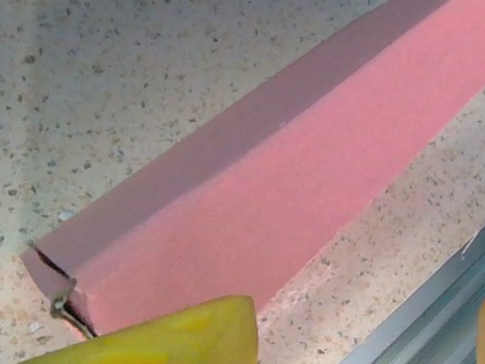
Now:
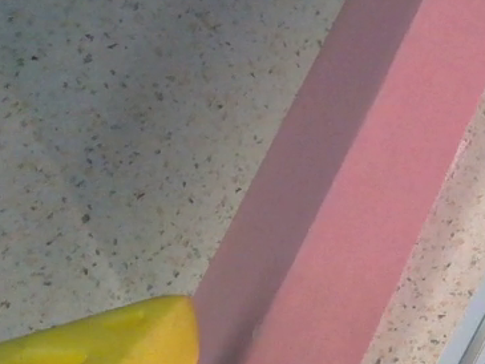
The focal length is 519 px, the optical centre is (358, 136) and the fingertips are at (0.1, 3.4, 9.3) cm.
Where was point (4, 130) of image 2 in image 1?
out of view
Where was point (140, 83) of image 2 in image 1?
out of view
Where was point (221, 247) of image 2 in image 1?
[148, 166]
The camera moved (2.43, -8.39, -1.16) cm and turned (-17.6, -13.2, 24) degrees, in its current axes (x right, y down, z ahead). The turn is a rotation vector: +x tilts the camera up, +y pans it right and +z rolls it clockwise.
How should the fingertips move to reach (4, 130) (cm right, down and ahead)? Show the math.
Match in image 1: out of view, so can't triangulate
Depth ≈ 21.9 cm
Right of the camera ≈ -15.1 cm
Down from the camera ≈ -0.2 cm
Offset = (right, down, depth) - fingertips = (-15.1, -0.2, 21.9) - (0.1, 3.4, 9.3) = (-15.2, -3.6, 12.6) cm
Between the fingers? no
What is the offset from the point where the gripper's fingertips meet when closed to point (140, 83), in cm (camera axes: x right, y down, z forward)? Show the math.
Match in image 1: out of view, so can't triangulate
Depth ≈ 23.6 cm
Right of the camera = (x - centre x) · depth / focal length = (140 - 358) · 23.6 / 519 = -9.9 cm
Down from the camera = (y - centre y) · depth / focal length = (83 - 136) · 23.6 / 519 = -2.4 cm
Offset = (right, down, depth) - fingertips = (-9.9, -2.4, 23.6) - (0.1, 3.4, 9.3) = (-10.0, -5.8, 14.3) cm
Between the fingers? no
